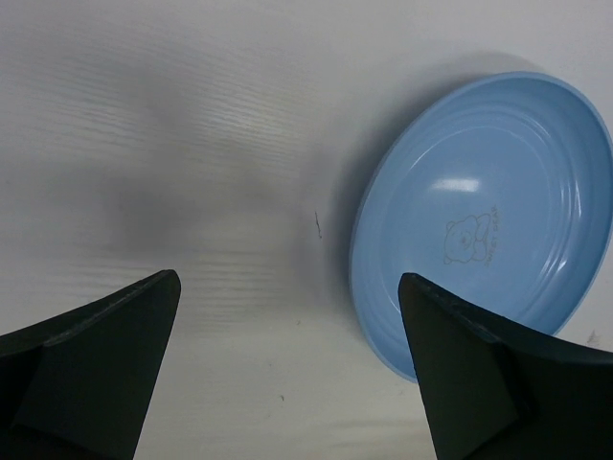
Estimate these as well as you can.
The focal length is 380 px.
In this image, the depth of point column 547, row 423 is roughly 63 millimeters.
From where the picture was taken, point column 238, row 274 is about 210 millimeters away.
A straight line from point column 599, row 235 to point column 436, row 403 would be 237 millimeters long.
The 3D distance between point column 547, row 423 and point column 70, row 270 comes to 197 millimeters.
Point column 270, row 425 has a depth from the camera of 246 millimeters.
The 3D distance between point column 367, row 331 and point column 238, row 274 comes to 81 millimeters.
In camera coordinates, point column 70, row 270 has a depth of 182 millimeters.
